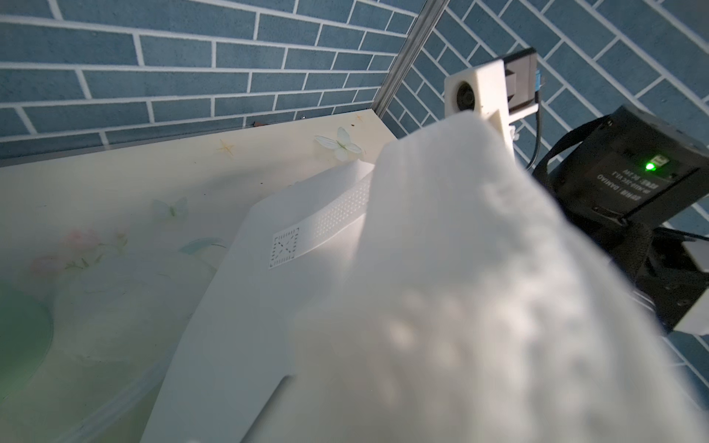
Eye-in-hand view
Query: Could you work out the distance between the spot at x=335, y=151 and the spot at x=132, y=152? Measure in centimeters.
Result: 35.2 centimeters.
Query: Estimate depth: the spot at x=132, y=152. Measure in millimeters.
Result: 354 millimeters.
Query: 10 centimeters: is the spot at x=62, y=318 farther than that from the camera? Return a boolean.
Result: True
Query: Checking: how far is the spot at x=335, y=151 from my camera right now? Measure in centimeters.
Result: 55.5 centimeters.
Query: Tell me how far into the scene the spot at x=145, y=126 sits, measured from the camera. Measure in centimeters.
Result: 36.8 centimeters.
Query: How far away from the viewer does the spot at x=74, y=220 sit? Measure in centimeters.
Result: 28.8 centimeters.
